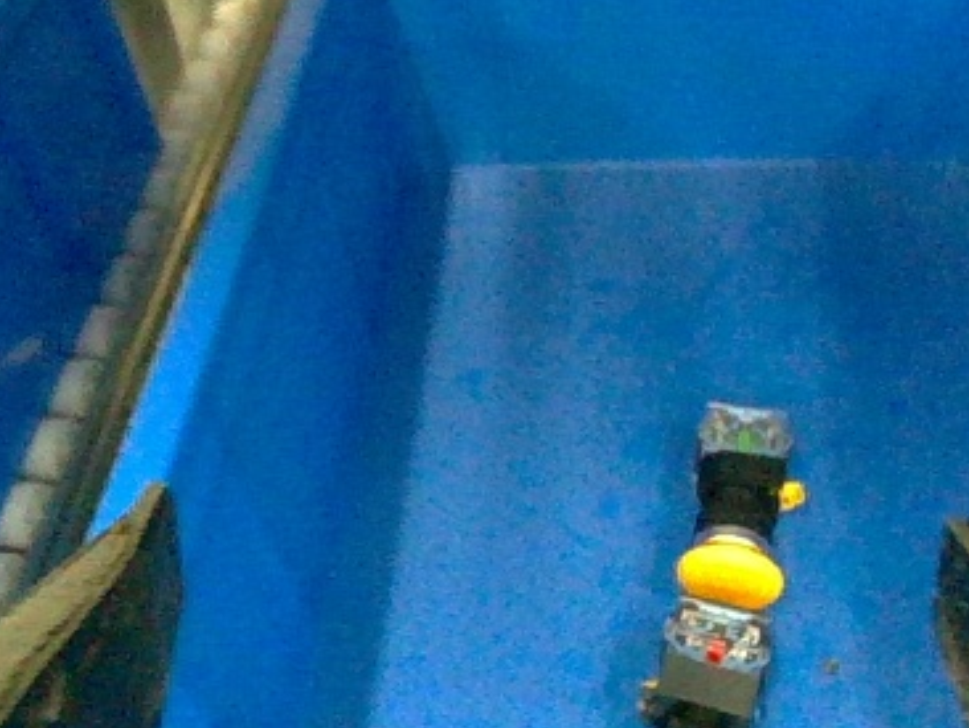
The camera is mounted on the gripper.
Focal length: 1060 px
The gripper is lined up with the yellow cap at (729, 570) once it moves 0.08 m to the right and 0.20 m down.
